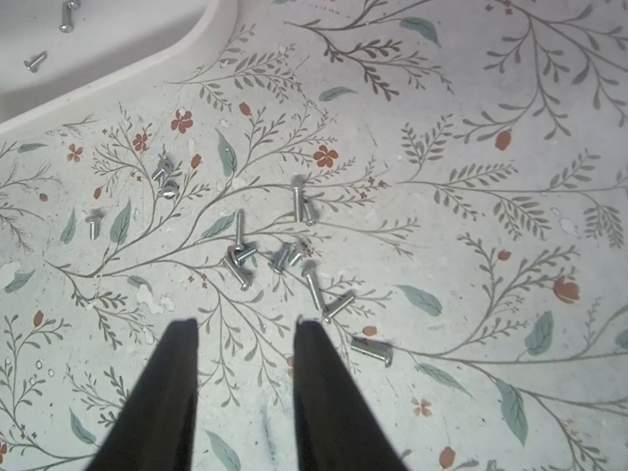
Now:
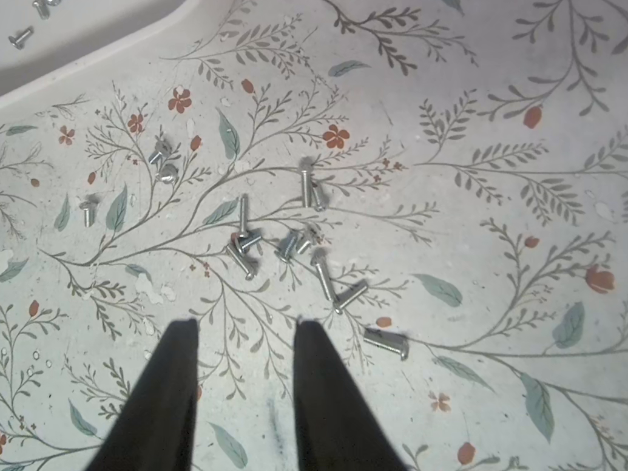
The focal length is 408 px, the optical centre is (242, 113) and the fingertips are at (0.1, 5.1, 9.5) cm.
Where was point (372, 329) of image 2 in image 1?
[359, 337]
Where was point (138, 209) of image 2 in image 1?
[141, 223]
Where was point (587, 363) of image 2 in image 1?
[557, 369]
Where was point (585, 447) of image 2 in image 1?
[557, 449]
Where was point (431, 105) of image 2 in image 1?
[412, 129]
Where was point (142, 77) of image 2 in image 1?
[147, 99]
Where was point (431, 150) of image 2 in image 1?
[412, 169]
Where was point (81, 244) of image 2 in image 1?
[85, 256]
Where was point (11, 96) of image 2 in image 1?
[27, 115]
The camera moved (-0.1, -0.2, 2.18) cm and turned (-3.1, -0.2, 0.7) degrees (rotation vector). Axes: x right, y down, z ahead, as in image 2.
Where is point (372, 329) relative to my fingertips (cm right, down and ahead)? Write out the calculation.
Same point in image 1: (359, 337)
Lens distortion: small
Without the rotation = (359, 337) rotated by (3.1, 0.2, -0.7) degrees = (360, 308)
Shift in y = 308 - 329 = -21 px
Pixels from centre = 308 - 113 = 195 px
Depth = (focal length * move down - pixels from centre * move ahead) / shift = (408 * (-0.2) - 195 * 2.18) / (-21) = (-81.6 - 425.1) / (-21) = -506.7 / (-21) = 24.1 cm
Right of the camera: about 7.7 cm
Down from the camera: about 11.9 cm
From the fingertips = (right, down, depth) - fingertips = (7.7, 11.9, 24.1) - (0.1, 5.1, 9.5) = (7.6, 6.8, 14.6) cm
Is that point where the fingertips would close? no
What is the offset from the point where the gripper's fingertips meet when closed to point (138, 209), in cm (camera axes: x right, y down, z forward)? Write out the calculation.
Same point in image 1: (141, 223)
Lens distortion: small
Without the rotation = (141, 223) rotated by (3.1, 0.2, -0.7) degrees = (145, 201)
Shift in y = 201 - 209 = -8 px, too small to triangulate
Depth by eye: about 28.1 cm
Right of the camera: about -7.2 cm
Down from the camera: about 6.2 cm
From the fingertips = (right, down, depth) - fingertips = (-7.2, 6.2, 28.1) - (0.1, 5.1, 9.5) = (-7.3, 1.1, 18.6) cm
Is that point where the fingertips would close? no
